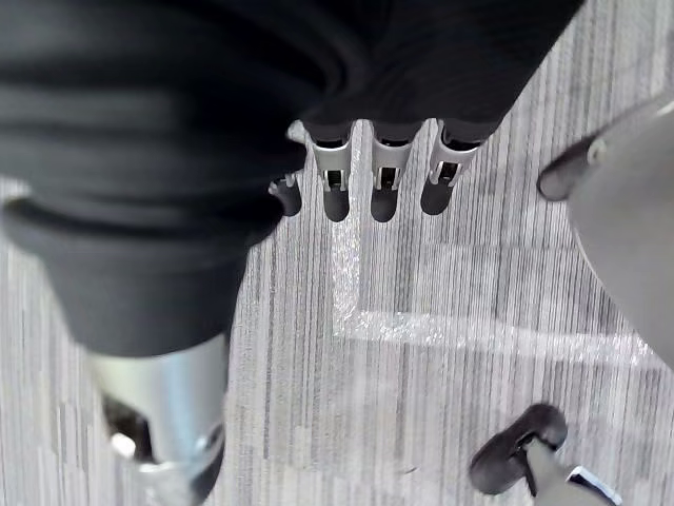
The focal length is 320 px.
farther of the spot at pixel (80, 388) and the spot at pixel (278, 443) = the spot at pixel (80, 388)
farther of the spot at pixel (194, 363) and the spot at pixel (390, 225) = the spot at pixel (390, 225)
farther of the spot at pixel (636, 422) and the spot at pixel (26, 306) = the spot at pixel (26, 306)
distance camera to the spot at pixel (669, 400) = 0.467 m
line length the spot at pixel (26, 306) to the spot at pixel (636, 422) = 1.367 m
